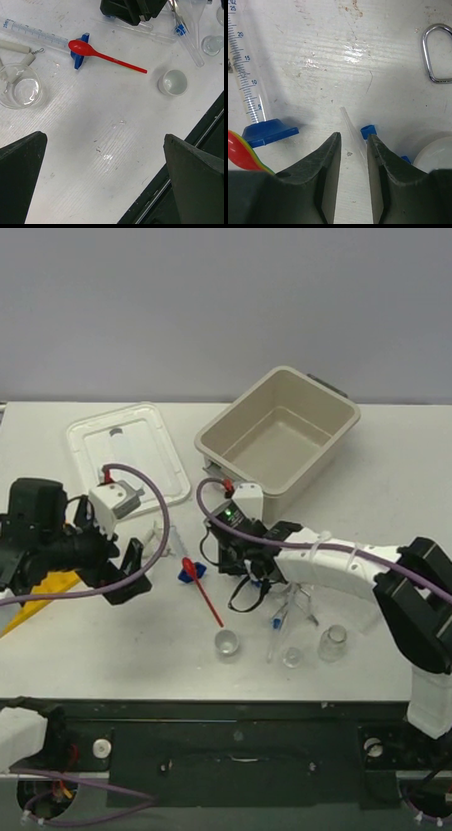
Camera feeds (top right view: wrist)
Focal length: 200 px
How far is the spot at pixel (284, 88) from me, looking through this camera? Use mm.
Roughly 193 millimeters.
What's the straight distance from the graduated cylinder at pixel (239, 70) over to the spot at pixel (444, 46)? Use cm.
Roughly 17 centimeters.
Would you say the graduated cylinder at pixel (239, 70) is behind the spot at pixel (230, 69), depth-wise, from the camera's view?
No.
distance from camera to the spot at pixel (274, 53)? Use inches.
Roughly 7 inches.
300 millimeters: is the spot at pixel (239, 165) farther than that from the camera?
No.
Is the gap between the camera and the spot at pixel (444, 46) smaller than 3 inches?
No.
